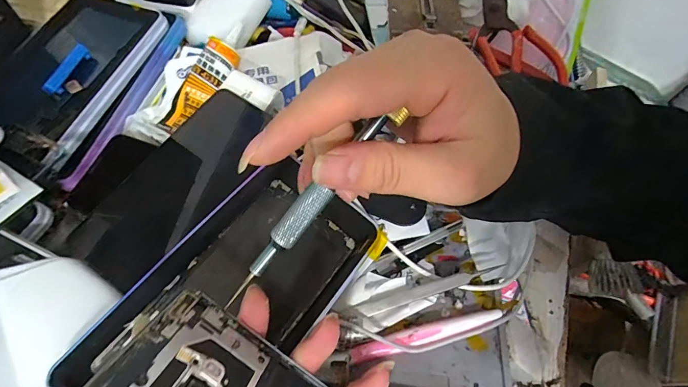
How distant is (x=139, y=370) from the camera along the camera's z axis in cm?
13.6

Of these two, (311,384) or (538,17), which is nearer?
(311,384)

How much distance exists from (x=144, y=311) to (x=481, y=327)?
8.64 inches

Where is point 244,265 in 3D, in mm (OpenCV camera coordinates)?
(-65, 47, 238)

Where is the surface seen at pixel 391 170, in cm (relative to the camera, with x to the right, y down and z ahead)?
(1.9, -0.9, 14.9)

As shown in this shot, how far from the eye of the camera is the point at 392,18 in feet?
1.223

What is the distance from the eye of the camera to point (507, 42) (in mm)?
370

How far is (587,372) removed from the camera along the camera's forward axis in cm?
91.5

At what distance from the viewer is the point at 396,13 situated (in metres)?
0.377

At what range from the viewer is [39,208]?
10.28 inches

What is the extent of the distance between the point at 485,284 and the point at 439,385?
0.083m

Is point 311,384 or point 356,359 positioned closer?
point 311,384

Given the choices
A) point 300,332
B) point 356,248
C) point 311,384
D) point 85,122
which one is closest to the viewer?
point 311,384

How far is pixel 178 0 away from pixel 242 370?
35.6cm

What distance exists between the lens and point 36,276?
0.223 meters

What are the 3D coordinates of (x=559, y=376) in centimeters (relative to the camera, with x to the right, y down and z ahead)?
(15.3, 13.0, 25.6)

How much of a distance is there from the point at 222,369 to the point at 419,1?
0.381m

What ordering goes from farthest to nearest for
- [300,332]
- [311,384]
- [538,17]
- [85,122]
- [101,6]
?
[538,17] > [101,6] > [85,122] > [300,332] > [311,384]

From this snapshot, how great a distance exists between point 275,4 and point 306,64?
0.115 metres

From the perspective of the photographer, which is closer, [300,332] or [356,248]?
[300,332]

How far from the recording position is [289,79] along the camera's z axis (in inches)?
13.04

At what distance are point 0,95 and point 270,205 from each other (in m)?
0.270

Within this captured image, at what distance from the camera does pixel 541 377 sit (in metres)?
0.254
